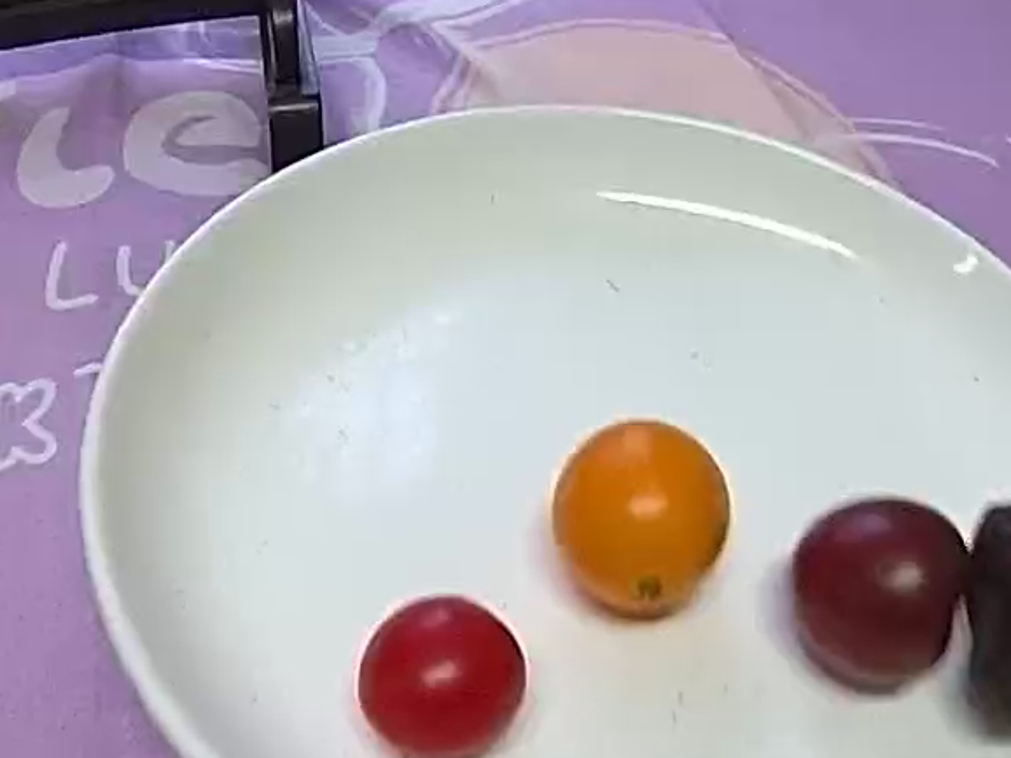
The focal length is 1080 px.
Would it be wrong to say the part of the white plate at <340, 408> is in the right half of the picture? Yes
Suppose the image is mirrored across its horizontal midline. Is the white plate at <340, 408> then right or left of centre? Left
